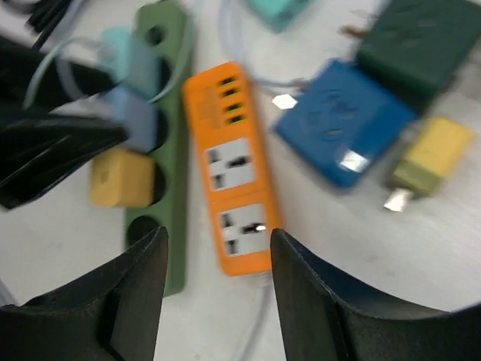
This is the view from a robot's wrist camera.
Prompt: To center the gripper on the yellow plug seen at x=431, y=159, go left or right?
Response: I'd say right.

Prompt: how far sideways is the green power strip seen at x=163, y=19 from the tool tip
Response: Probably 4.8 cm left.

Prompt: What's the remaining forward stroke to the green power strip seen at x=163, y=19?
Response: About 21.6 cm along the axis.

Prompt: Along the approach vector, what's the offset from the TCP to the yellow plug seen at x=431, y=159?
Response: 6.2 cm along the approach axis.

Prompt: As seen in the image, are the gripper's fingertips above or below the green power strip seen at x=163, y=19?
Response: In the image, the gripper's fingertips are below the green power strip seen at x=163, y=19.

